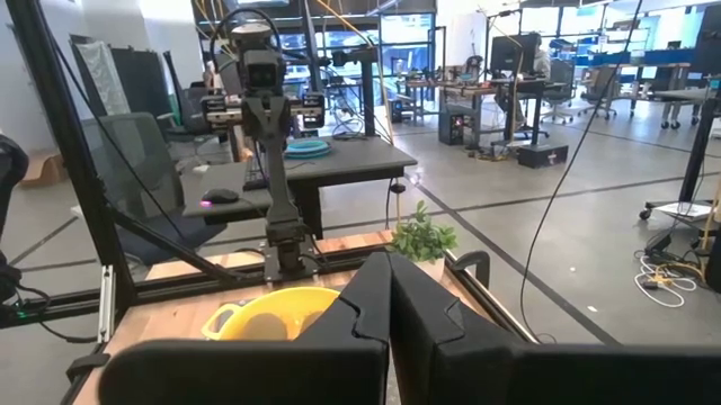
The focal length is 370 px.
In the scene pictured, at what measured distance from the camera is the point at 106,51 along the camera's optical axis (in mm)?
4544

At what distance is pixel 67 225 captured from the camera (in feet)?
11.124

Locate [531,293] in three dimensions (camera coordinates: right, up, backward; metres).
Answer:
(0.995, -0.505, -2.084)

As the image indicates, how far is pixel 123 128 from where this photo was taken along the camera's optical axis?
193.3 cm

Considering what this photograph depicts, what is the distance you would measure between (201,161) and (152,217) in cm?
224.1

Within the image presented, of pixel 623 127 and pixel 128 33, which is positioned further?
pixel 623 127

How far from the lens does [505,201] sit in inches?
130.38

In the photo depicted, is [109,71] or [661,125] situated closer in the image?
[109,71]

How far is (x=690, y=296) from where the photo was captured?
196.3 cm

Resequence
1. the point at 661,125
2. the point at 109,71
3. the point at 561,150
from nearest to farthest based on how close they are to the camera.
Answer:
the point at 561,150
the point at 109,71
the point at 661,125

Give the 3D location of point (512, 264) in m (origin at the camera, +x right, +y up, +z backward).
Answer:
(1.002, -0.390, -2.363)

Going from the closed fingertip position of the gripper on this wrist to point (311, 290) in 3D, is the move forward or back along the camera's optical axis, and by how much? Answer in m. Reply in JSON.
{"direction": "forward", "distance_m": 0.323}

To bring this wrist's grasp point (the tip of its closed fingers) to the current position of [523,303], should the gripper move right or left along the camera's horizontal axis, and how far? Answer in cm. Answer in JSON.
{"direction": "right", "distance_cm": 90.7}

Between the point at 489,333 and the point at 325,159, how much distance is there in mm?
1287

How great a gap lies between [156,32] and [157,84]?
2.258 feet

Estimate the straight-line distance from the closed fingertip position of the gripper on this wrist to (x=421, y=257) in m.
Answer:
0.655

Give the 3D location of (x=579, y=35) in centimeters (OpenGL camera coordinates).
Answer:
(319.5, 244.1, -520.9)

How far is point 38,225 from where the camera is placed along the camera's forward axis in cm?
341.6

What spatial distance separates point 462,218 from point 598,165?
2.110 m

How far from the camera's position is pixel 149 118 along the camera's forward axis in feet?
6.775

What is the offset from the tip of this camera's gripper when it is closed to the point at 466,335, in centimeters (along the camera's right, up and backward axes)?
(0.8, -0.3, 4.9)

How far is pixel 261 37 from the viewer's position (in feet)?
1.866

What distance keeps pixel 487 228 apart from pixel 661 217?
4.508 ft

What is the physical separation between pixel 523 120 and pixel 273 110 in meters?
4.716

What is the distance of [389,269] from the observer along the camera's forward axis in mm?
92

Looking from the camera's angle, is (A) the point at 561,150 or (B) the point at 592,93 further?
(B) the point at 592,93

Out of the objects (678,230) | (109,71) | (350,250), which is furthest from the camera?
(109,71)
